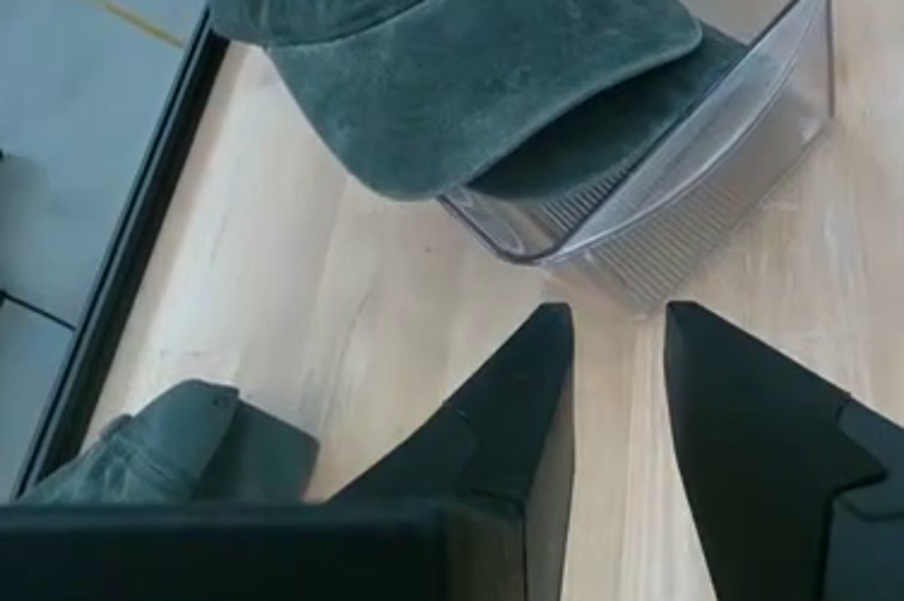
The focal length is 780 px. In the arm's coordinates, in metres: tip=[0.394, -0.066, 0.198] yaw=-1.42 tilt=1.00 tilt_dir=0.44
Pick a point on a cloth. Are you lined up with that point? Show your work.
Cloth: at (200, 450)
Going straight down, the gripper lands at: (810, 549)
Gap right in the picture ≈ -0.243 m
Gap up in the picture ≈ 0.051 m
Picture right, in the arm's axes = (cos(yaw), sin(yaw)) = (cos(-1.42), sin(-1.42)) = (0.150, -0.989)
Picture up, in the arm's axes = (-sin(yaw), cos(yaw)) = (0.989, 0.150)
Move = gap right · picture right + gap up · picture up = -0.243 · (0.150, -0.989) + 0.051 · (0.989, 0.150) = (0.014, 0.248) m
Target = tip + move = (0.394, -0.066) + (0.014, 0.248) = (0.408, 0.182) m
Length of the move = √(0.014² + 0.248²) = 0.248 m
Lined up (within 0.02 m)? 0.248 ≥ 0.02, so no
